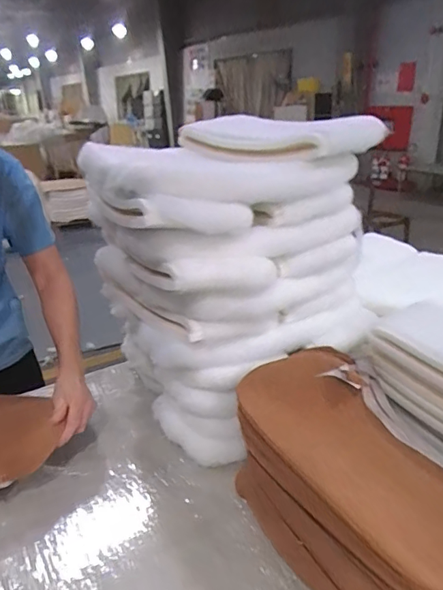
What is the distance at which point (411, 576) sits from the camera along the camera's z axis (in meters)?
0.538

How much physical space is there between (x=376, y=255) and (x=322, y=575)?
0.984 meters

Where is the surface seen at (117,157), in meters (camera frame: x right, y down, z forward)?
(-0.224, -0.297, 1.002)

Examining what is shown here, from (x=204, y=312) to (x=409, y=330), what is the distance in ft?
1.317

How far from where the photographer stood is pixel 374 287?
1.260 meters

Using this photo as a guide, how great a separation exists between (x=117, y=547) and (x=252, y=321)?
443 mm

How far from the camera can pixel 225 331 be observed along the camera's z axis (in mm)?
827

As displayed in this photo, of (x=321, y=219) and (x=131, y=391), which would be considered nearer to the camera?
(x=321, y=219)

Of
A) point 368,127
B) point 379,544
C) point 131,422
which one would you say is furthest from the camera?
point 131,422

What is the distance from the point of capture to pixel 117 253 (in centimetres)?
102.5

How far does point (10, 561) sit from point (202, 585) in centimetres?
30.6

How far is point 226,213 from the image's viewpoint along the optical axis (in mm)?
783

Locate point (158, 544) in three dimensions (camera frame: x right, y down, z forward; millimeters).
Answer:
(-106, 418, 779)

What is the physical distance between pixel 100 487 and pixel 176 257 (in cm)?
46.9

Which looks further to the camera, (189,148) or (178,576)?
(189,148)

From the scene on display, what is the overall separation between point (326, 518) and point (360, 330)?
0.477 metres

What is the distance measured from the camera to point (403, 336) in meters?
0.888

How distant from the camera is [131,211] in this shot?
787mm

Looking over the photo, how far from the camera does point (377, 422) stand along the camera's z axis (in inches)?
32.92

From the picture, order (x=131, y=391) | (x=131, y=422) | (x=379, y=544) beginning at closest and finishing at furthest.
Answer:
(x=379, y=544)
(x=131, y=422)
(x=131, y=391)

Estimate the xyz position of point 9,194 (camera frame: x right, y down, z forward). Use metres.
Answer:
(-0.456, -0.216, 1.001)

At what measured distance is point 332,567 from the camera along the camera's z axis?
626 millimetres

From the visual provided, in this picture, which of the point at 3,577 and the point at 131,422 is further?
the point at 131,422
